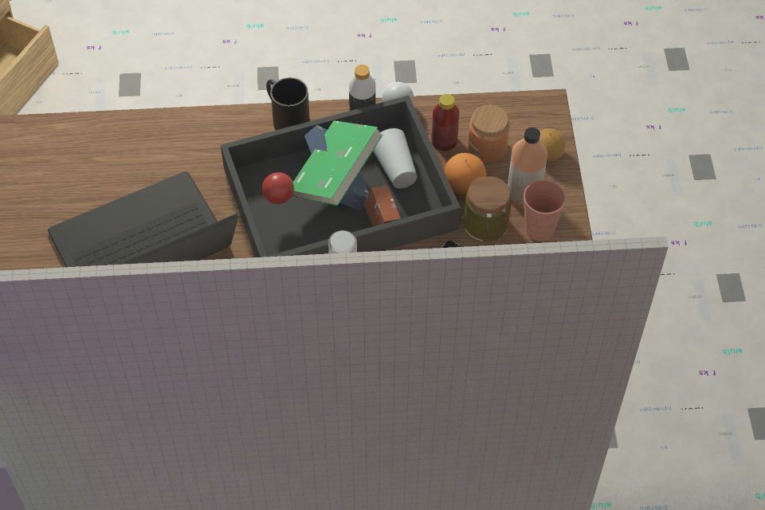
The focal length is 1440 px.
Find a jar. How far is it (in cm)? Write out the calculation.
Location: (488, 133)
Opposite edges: (486, 162), (491, 105)
Size in pixels = √((491 - 486)² + (162 - 105)²) = 57 px
True size ≈ 11.5 cm
Distance = focal length × true size / size in pixels = 1440 × 11.5 / 57 = 290.5 cm
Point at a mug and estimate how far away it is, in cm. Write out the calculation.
Location: (288, 102)
Opposite edges: (285, 78), (293, 124)
Size in pixels = √((293 - 285)² + (124 - 78)²) = 47 px
True size ≈ 9.9 cm
Distance = focal length × true size / size in pixels = 1440 × 9.9 / 47 = 303.3 cm
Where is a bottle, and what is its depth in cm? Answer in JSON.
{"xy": [445, 123], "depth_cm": 288.6}
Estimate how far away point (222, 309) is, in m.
2.32
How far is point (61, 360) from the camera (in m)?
2.42
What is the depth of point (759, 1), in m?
4.20
